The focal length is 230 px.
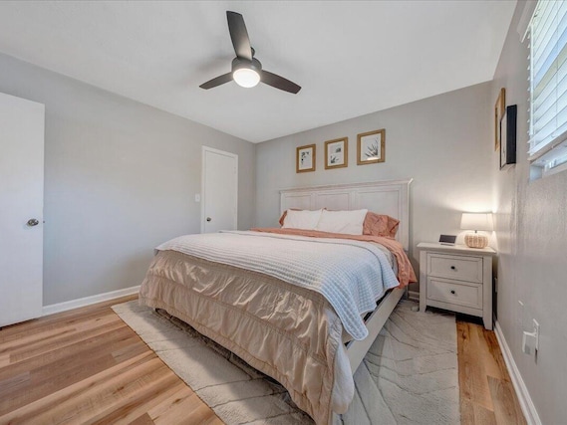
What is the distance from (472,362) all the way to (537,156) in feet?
4.34

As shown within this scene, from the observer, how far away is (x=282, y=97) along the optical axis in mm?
2705

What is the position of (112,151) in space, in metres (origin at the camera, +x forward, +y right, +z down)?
(2.61, -1.94, -0.69)

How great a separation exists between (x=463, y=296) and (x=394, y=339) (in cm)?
84

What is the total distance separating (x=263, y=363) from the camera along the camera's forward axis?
4.25 ft

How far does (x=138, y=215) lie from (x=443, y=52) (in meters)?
3.50

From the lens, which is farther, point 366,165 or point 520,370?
point 366,165

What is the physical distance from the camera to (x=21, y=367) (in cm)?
145

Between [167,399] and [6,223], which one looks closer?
[167,399]

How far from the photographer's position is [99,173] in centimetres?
251

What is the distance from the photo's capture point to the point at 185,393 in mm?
1278

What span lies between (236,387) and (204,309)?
56 centimetres

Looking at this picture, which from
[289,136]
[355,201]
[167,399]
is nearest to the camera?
[167,399]

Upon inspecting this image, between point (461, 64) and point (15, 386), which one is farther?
point (461, 64)

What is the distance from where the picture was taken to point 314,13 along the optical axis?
1.58 meters

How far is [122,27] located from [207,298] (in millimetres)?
2075

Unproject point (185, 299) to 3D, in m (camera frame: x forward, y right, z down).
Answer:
(1.85, -0.78, 0.69)

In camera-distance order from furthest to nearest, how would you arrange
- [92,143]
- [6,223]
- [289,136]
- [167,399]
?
[289,136], [92,143], [6,223], [167,399]

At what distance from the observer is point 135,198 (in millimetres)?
2806

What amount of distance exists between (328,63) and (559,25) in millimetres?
1478

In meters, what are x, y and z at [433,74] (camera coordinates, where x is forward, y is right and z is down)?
(2.26, 1.43, -1.32)

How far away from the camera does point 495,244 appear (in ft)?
7.02

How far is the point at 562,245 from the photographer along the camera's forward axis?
0.89 metres
